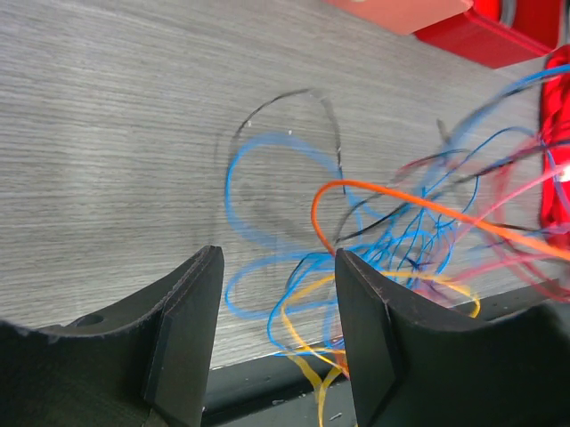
<question>Which has the lower depth value, the spot at column 435, row 31 or the spot at column 462, row 139?
a. the spot at column 435, row 31
b. the spot at column 462, row 139</question>
<answer>a</answer>
<question>Which has the lower depth value, the spot at column 339, row 202 or the spot at column 203, row 318?
a. the spot at column 339, row 202
b. the spot at column 203, row 318</question>
<answer>b</answer>
<question>Which has the lower depth value, the spot at column 285, row 201 or the spot at column 131, row 372?
a. the spot at column 131, row 372
b. the spot at column 285, row 201</question>
<answer>a</answer>
